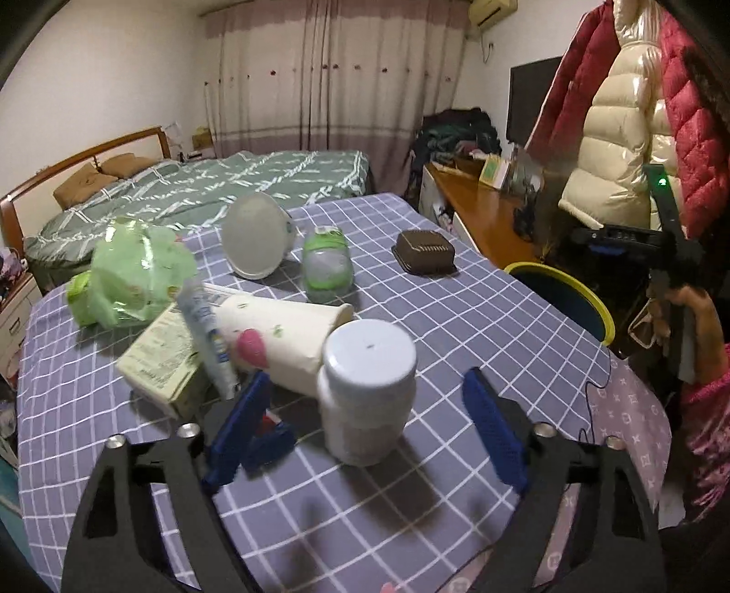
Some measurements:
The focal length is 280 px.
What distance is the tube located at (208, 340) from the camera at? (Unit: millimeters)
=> I'd say 144mm.
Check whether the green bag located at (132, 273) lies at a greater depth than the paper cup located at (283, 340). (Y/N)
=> Y
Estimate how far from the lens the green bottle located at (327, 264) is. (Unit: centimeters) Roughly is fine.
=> It's roughly 26cm from the lens.
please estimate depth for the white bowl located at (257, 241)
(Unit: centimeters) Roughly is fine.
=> It's about 28cm away.
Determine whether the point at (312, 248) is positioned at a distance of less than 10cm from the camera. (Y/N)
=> N
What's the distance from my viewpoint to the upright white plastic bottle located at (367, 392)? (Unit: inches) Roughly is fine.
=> About 4in from the camera.
